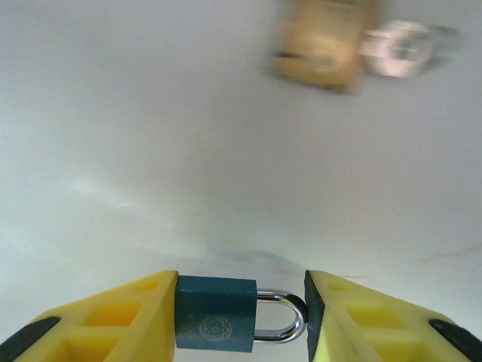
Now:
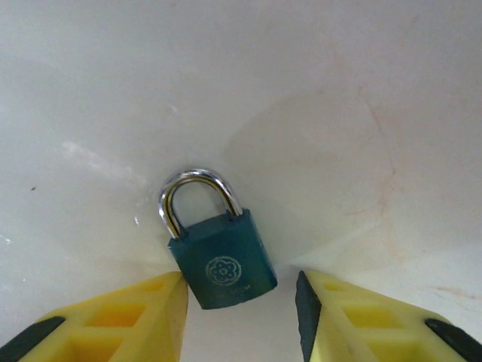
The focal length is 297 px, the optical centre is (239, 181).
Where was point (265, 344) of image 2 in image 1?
hidden
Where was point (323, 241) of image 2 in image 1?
[171, 239]
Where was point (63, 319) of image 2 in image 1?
on the gripper
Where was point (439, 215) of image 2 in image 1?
[251, 213]
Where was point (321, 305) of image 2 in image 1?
on the gripper
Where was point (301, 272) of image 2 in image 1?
on the gripper
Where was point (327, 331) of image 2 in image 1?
on the gripper
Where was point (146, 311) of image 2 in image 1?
on the gripper
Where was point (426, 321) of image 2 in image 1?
on the gripper
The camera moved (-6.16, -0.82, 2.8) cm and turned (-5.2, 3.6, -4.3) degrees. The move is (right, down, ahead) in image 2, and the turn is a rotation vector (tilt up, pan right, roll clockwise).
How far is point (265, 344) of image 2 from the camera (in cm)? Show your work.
Match in image 1: hidden, so can't triangulate
Estimated depth ≈ 10.6 cm
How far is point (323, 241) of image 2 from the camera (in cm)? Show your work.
Match in image 1: (171, 239)
Lens distortion: small
Without the rotation = (171, 239) rotated by (5.2, -3.6, 4.3) degrees = (149, 206)
Parallax in x = 149 - 323 = -174 px
Pixels from centre = 149 - 239 = -90 px
Depth = (focal length * move right - pixels from centre * move ahead) / parallax = (297 * (-6.16) - (-90) * 2.8) / (-174) = (-1829.52 - (-252)) / (-174) = -1577.52 / (-174) = 9.1 cm
